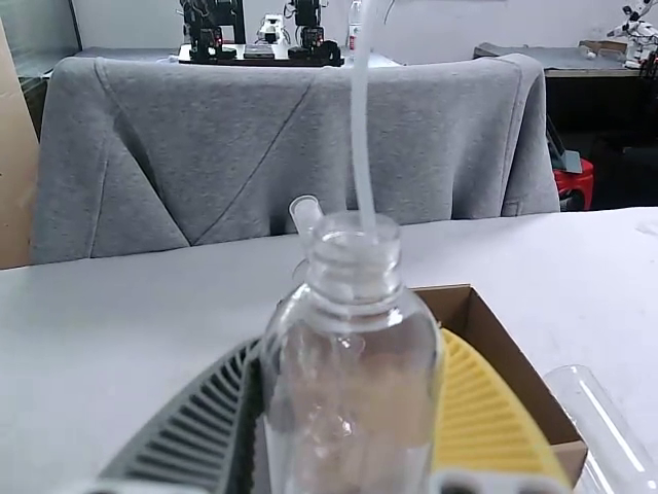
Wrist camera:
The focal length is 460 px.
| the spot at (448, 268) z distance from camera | 45cm |
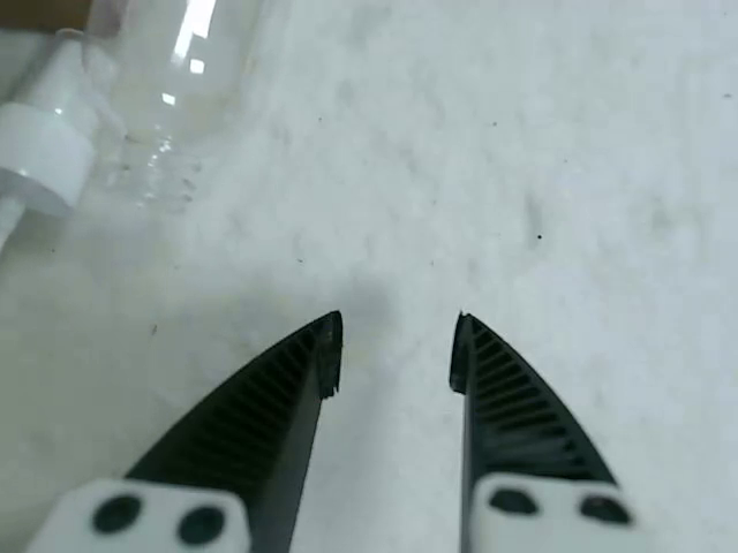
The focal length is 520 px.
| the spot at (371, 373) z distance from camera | 14cm |
